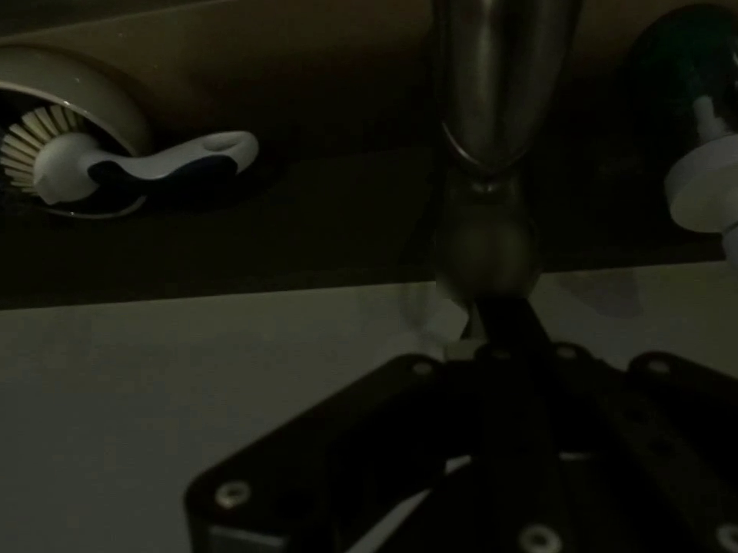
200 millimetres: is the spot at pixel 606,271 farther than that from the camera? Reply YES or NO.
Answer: YES
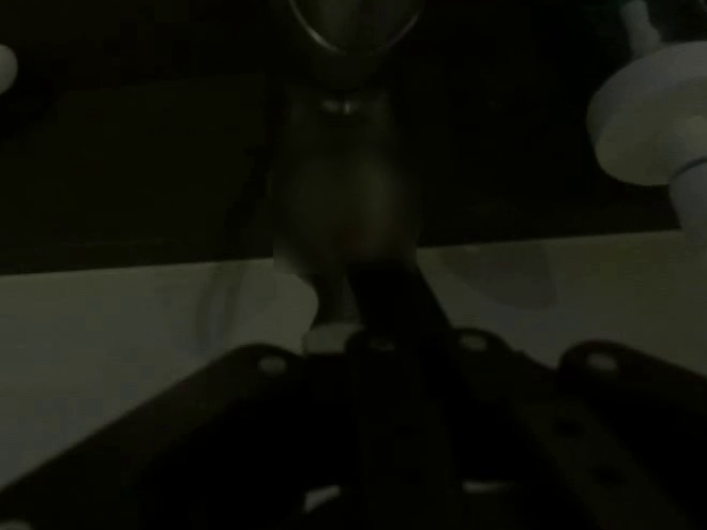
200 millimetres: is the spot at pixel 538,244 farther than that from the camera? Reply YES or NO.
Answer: YES
